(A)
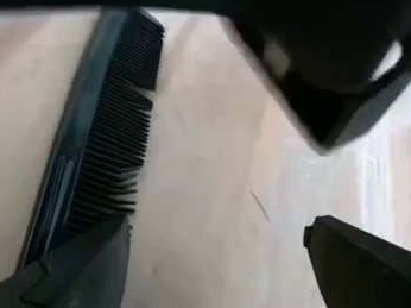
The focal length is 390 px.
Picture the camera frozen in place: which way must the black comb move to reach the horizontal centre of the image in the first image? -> Right.
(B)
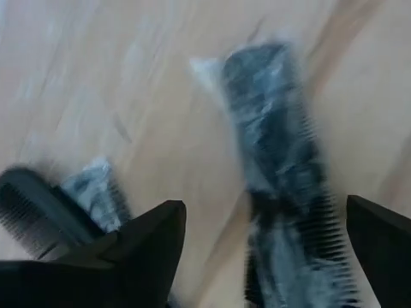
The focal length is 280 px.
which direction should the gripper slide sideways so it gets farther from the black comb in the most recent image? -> Right.
